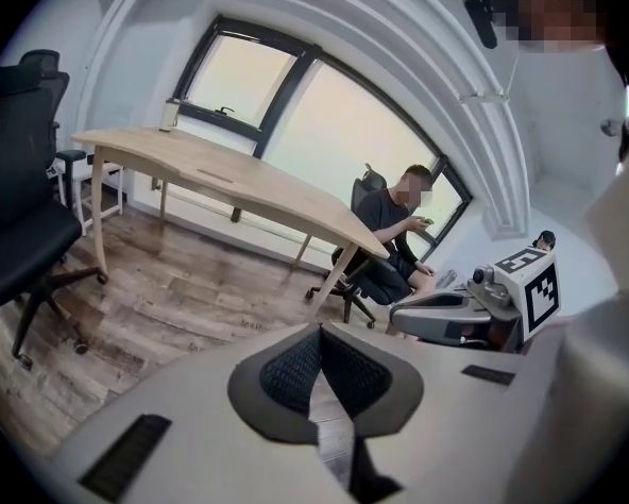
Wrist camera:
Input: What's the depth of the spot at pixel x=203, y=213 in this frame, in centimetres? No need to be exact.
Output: Estimated at 128 cm.
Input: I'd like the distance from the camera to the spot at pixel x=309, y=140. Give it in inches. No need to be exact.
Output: 48 in.
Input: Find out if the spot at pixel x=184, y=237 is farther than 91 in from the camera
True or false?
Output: false
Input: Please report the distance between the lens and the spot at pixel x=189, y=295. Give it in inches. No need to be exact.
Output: It's roughly 30 in from the lens.
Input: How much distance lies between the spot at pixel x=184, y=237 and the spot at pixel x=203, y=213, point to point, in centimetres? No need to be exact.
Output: Around 34 cm.
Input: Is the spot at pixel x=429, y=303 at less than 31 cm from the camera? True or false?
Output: true
